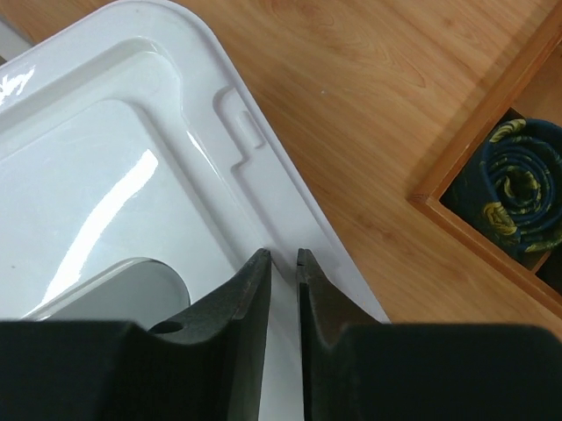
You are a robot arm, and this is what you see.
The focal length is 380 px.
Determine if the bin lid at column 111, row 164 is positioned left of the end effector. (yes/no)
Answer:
Yes.
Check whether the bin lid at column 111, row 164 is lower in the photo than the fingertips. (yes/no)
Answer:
No.
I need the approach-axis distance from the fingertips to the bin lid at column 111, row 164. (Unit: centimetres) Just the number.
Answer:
3.1
